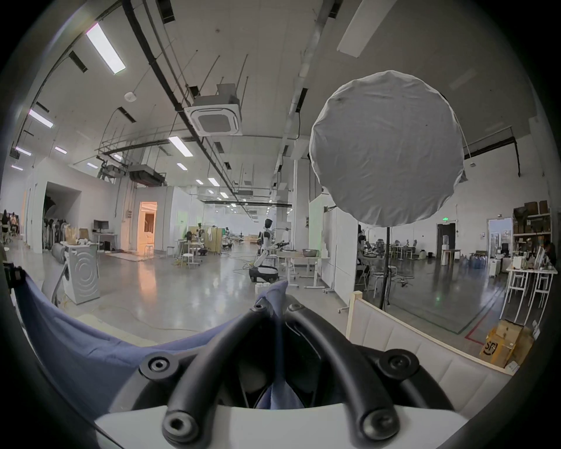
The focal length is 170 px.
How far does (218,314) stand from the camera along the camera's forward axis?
2135 mm

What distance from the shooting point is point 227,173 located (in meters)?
7.415

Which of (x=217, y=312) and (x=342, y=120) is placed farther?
(x=217, y=312)

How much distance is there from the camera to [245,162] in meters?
7.455

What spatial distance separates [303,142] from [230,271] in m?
4.101

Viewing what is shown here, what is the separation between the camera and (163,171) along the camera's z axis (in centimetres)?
583.6

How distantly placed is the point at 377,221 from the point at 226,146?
23.501 ft

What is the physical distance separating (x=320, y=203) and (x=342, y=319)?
2597 millimetres

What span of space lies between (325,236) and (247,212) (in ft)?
12.889

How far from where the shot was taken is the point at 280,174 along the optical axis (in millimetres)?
7148

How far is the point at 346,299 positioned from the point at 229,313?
187.5 cm

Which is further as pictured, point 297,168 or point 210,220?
point 210,220

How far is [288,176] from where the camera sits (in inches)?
274.16

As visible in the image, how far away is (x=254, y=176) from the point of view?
24.580ft

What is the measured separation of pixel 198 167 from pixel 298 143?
4.856 metres

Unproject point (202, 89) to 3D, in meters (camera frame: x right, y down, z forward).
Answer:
(-2.260, -3.901, 3.386)

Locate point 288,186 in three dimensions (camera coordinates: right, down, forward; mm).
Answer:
(351, -1683, 7067)

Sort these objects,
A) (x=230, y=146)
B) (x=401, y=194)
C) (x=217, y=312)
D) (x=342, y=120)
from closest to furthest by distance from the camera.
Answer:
(x=342, y=120)
(x=401, y=194)
(x=217, y=312)
(x=230, y=146)

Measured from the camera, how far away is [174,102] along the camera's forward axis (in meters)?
2.193

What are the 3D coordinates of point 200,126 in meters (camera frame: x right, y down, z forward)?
(-1.601, -1.968, 2.711)

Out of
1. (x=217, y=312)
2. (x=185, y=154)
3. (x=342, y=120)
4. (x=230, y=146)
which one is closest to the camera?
(x=342, y=120)

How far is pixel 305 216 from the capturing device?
5650 millimetres
